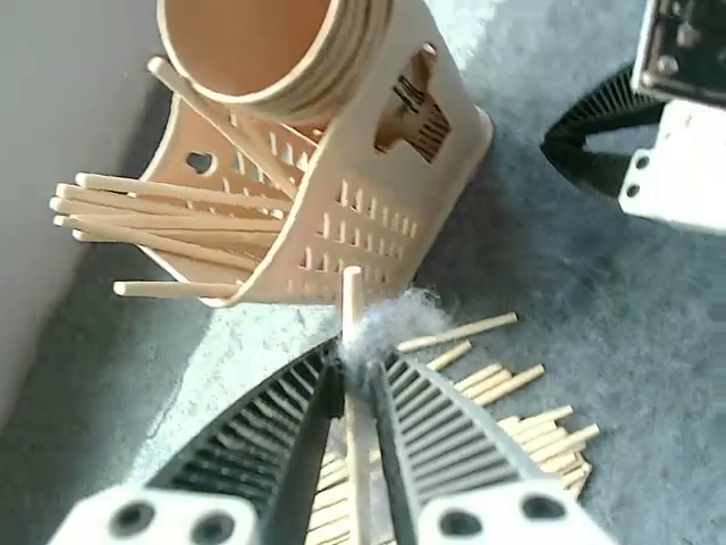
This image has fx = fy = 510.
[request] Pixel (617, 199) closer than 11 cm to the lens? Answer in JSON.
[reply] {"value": false}
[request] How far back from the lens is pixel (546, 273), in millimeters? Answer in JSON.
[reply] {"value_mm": 294}
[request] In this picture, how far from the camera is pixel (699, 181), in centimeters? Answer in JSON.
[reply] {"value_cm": 17.0}
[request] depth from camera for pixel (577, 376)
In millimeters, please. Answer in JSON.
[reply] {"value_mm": 283}
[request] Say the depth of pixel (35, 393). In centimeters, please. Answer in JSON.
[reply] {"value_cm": 47.3}
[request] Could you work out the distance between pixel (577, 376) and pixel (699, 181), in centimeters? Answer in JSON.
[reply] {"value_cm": 14.3}
